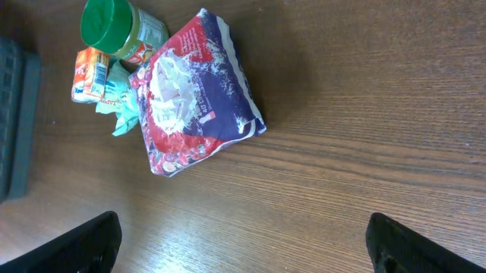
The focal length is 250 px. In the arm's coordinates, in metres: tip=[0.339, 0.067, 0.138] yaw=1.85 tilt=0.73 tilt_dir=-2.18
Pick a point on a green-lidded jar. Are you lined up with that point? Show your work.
Green-lidded jar: at (122, 30)
Going straight down, the gripper lands at: (321, 191)
Offset right in the image ≈ -0.195 m
Offset up in the image ≈ 0.172 m
Image right, in the arm's axes = (cos(yaw), sin(yaw)) = (cos(1.85), sin(1.85)) = (-0.276, 0.961)
Image up, in the arm's axes = (-sin(yaw), cos(yaw)) = (-0.961, -0.276)
Move = offset right × image right + offset up × image up = -0.195 × (-0.276, 0.961) + 0.172 × (-0.961, -0.276) = (-0.111, -0.235) m
New position = tip + move = (0.339, 0.067) + (-0.111, -0.235) = (0.228, -0.168) m
Distance to move = √((-0.111)² + (-0.235)²) = 0.260 m
Lined up (within 0.02 m)? 0.260 ≥ 0.02, so no
